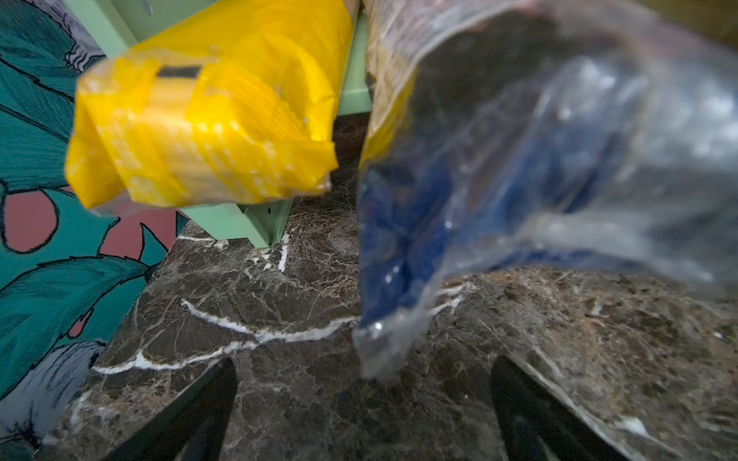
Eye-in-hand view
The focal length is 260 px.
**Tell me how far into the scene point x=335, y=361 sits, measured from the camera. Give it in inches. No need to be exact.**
Approximately 7 inches

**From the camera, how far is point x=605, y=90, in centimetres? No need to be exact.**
Approximately 3 centimetres

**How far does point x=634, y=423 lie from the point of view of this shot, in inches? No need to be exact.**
Approximately 5 inches

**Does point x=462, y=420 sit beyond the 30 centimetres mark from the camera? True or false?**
False

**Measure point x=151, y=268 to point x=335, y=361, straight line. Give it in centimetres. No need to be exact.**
Approximately 27 centimetres

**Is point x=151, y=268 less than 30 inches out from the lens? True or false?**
True

